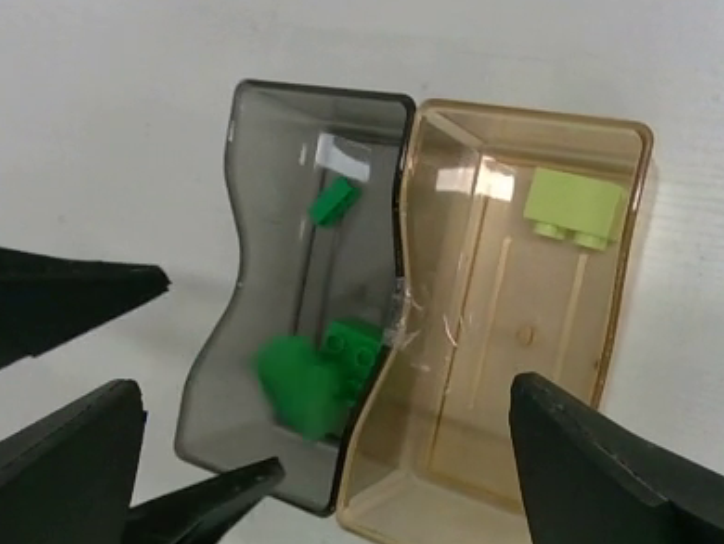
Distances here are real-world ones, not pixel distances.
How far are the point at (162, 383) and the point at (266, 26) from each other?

approx. 19.4 cm

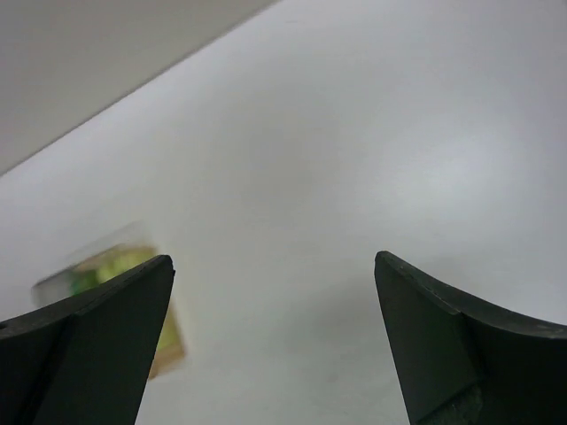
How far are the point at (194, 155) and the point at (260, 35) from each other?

approx. 16.8 cm

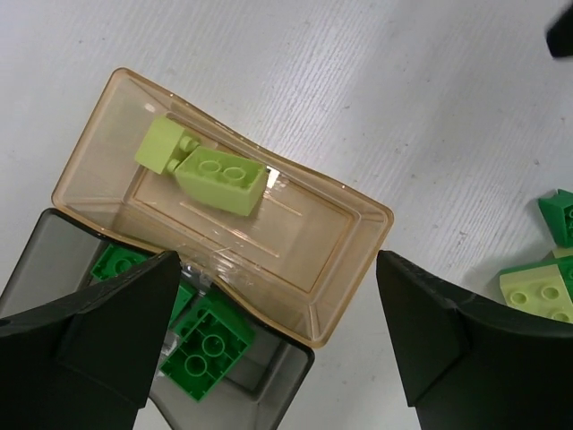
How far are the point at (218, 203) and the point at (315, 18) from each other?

approx. 14.0 cm

